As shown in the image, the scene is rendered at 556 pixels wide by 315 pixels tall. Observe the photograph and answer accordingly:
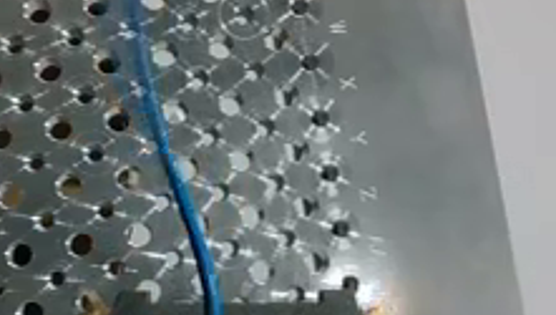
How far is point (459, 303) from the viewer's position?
0.274m

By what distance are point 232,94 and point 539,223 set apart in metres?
0.128

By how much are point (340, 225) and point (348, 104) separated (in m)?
0.043

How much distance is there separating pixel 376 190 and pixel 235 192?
51 mm

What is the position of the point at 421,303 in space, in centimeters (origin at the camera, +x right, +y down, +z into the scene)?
(5.1, 5.2, 27.1)

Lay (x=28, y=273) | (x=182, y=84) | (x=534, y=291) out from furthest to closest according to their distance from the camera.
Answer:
(x=534, y=291) → (x=182, y=84) → (x=28, y=273)

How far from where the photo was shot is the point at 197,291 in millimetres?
255

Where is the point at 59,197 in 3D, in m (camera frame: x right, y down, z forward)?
(-0.074, 0.013, 0.251)

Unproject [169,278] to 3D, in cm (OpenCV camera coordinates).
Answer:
(-3.7, 4.1, 25.4)

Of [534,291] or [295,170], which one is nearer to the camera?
[295,170]

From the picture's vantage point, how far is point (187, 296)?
253mm

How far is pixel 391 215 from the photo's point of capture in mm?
274

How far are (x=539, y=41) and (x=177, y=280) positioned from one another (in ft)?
0.542

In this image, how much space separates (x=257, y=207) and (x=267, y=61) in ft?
0.170

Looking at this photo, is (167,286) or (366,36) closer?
(167,286)

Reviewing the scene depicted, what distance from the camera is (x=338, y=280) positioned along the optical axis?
266 mm

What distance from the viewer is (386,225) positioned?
273 millimetres

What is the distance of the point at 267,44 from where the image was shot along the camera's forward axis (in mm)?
274

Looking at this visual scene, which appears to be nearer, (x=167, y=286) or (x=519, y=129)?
(x=167, y=286)

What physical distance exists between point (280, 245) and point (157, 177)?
4.9 cm

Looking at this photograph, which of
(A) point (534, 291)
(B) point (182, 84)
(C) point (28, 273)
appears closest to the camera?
(C) point (28, 273)

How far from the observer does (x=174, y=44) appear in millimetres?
267

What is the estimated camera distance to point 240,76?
270 mm
